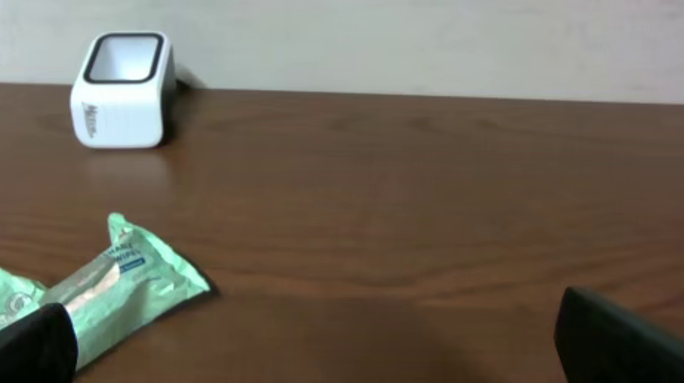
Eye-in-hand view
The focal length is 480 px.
By how much, and which way, is the green packet off to the side of the gripper? I need it in cm. Leave out the unit. Use signs: + is right.
=> -9.6
Along the gripper's pointing direction, how far is the fingertip plane from the green packet? I need it in cm. Leave out the unit.
=> 15.1
